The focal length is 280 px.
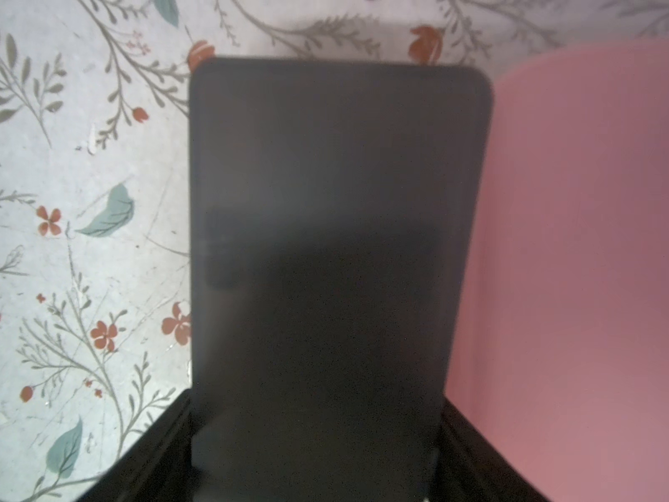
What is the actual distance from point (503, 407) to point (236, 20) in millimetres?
161

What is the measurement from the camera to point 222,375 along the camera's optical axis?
0.228 ft

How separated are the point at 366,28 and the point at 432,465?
12.5 centimetres

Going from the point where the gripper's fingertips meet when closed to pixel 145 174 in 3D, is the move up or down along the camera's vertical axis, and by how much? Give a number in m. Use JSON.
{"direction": "up", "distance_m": 0.077}

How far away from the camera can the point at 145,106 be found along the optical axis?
0.324 feet

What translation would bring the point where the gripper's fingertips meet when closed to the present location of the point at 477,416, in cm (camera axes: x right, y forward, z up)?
(6.0, 1.4, -0.8)

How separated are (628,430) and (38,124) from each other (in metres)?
0.244

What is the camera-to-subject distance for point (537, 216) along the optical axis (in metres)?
0.099

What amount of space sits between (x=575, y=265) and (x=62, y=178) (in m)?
0.192

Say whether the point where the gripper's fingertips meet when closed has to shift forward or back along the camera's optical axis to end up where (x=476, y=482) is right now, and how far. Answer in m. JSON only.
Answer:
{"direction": "back", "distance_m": 0.026}

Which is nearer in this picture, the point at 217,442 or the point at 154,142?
the point at 217,442

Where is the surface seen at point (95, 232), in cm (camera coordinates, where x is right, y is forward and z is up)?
(-9.8, 10.5, 0.7)

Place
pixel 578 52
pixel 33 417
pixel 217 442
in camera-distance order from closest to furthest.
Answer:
pixel 217 442 → pixel 578 52 → pixel 33 417

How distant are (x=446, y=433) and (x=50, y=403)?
163 millimetres

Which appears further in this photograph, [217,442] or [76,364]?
[76,364]

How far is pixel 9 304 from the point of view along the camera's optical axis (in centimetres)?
11.0

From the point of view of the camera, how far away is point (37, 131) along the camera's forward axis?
10.1 centimetres

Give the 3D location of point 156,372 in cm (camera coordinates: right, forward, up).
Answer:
(-7.5, 11.2, -4.8)

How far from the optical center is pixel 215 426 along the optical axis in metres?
0.072

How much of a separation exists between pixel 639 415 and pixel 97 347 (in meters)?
0.206

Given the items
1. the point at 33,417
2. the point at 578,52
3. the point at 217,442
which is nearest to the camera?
the point at 217,442

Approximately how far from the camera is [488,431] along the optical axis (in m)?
0.110

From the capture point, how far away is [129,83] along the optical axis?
3.85 inches

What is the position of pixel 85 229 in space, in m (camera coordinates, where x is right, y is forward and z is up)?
(-0.102, 0.105, 0.008)

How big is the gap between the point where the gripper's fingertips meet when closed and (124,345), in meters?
0.083

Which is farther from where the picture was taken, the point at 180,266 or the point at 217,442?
the point at 180,266

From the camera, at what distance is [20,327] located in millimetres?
112
